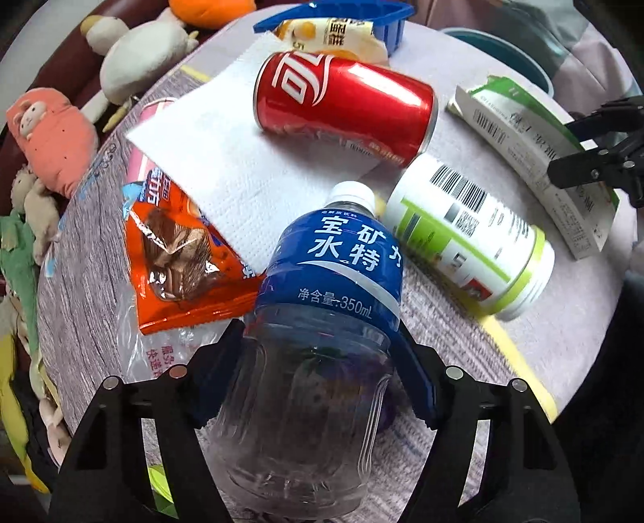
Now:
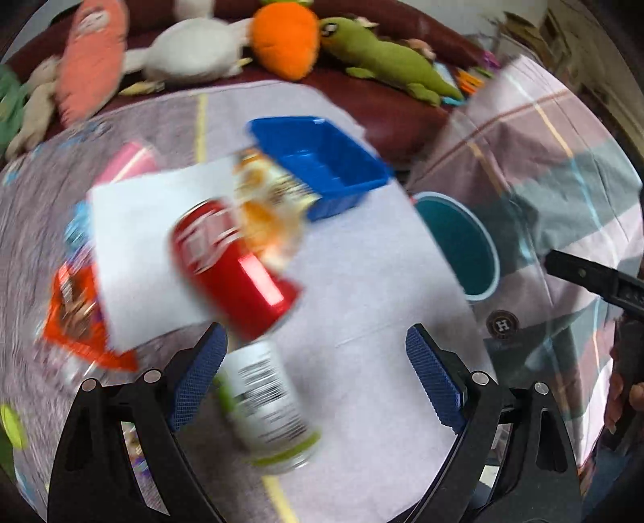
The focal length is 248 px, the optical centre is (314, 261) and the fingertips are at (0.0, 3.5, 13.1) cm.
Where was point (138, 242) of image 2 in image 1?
[217, 141]
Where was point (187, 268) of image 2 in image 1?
[301, 109]
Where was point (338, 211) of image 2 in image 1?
[390, 51]
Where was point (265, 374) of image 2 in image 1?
[455, 177]
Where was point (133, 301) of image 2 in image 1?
[247, 199]
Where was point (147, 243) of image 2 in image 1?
[228, 136]
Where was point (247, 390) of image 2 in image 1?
[452, 202]
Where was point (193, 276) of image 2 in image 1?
[310, 114]
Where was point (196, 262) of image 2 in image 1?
[310, 90]
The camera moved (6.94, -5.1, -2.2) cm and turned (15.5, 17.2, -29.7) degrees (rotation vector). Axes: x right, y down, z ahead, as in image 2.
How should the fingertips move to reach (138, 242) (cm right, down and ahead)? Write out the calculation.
In image 1: (217, 141)
Lens distortion: too large to triangulate
Depth: about 14.5 cm
Right of the camera: about -12.7 cm
Down from the camera: about -1.4 cm
From the fingertips = (right, down, depth) - fingertips = (-12.7, -1.4, 14.5) - (0.0, 3.5, 13.1) = (-12.7, -4.9, 1.4) cm
Is that point where the fingertips would close? no
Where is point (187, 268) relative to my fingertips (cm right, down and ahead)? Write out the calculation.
In image 1: (301, 109)
Lens distortion: too large to triangulate
Depth: about 14.4 cm
Right of the camera: about -8.1 cm
Down from the camera: about 0.4 cm
From the fingertips = (right, down, depth) - fingertips = (-8.1, 0.4, 14.4) - (0.0, 3.5, 13.1) = (-8.1, -3.1, 1.3) cm
Is that point where the fingertips would close? no
